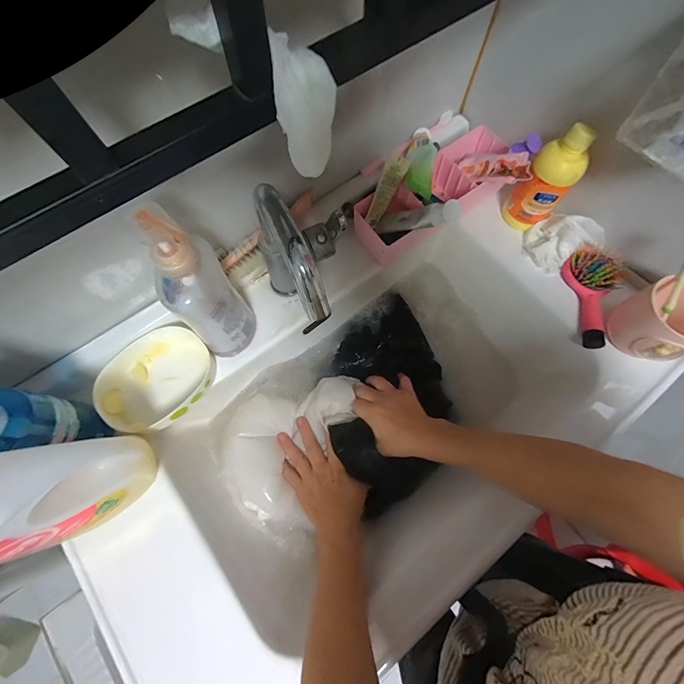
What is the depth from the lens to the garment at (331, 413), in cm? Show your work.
Edge pixels: (233, 501), (440, 366)
Real size across the view ≈ 36.6 cm
Size in the image = sqrt((440 - 233)^2 + (501 - 366)^2) = 247 px
Focal length ≈ 340 px
Depth = focal length * real size / size in the image = 340 * 36.6 / 247 = 50.4 cm
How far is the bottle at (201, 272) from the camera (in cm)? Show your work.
Edge pixels: (143, 207), (237, 354)
Real size across the view ≈ 18.7 cm
Size in the image = sqrt((237 - 143)^2 + (354 - 207)^2) = 174 px
Depth = focal length * real size / size in the image = 340 * 18.7 / 174 = 36.5 cm
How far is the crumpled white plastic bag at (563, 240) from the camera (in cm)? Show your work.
Edge pixels: (528, 257), (596, 222)
Real size across the view ≈ 11.0 cm
Size in the image = sqrt((596 - 528)^2 + (257 - 222)^2) = 76 px
Depth = focal length * real size / size in the image = 340 * 11.0 / 76 = 49.2 cm
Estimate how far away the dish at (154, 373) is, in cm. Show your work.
Edge pixels: (103, 419), (202, 341)
Real size across the view ≈ 16.3 cm
Size in the image = sqrt((202 - 103)^2 + (419 - 341)^2) = 126 px
Depth = focal length * real size / size in the image = 340 * 16.3 / 126 = 44.0 cm
